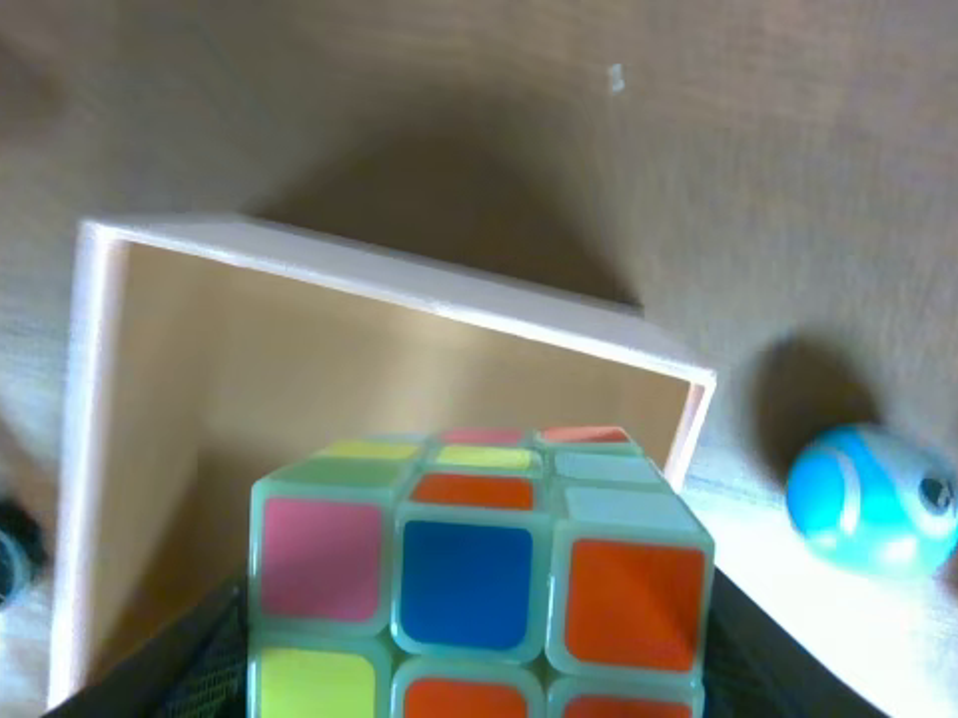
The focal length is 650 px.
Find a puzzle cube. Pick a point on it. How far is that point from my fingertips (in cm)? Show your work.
Where the fingertips would meet: at (446, 594), depth: about 9.5 cm
Puzzle cube: at (442, 689), depth: about 7.8 cm
Ahead = object depth - fingertip depth = 7.8 - 9.5 = -1.7 cm
Right of the fingertips: about 0.0 cm
Down from the fingertips: about 0.5 cm
Straight-line distance = sqrt(ahead^2 + right^2 + down^2) = sqrt((-1.7)^2 + 0.0^2 + 0.5^2) = 1.8 cm
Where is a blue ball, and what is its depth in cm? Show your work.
Pixel: (877, 505)
Edge pixels: (845, 568), (905, 442)
Span in pixels = sqrt((905 - 845)^2 + (568 - 442)^2) = 140 px
Physical span: about 5.3 cm
Depth = focal length * physical span / span in pixels = 650 * 5.3 / 140 = 24.6 cm
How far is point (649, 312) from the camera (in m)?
0.280
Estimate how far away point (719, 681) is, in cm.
7.5
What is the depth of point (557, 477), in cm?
9.3
